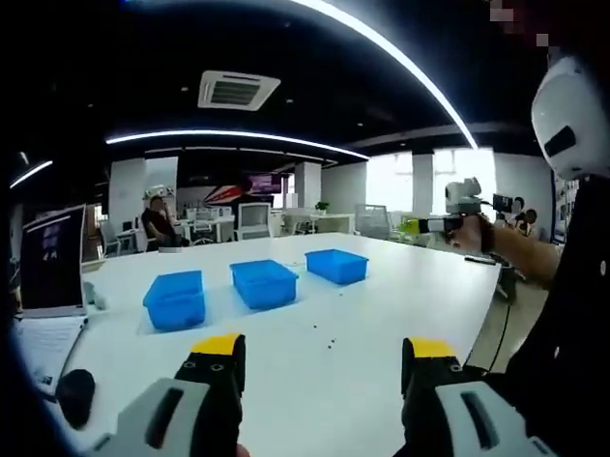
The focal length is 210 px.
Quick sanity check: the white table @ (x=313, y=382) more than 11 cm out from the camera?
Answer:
yep
